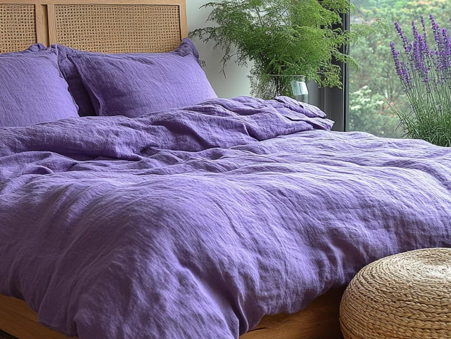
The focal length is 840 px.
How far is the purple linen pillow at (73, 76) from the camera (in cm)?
388.3
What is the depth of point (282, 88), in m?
4.699
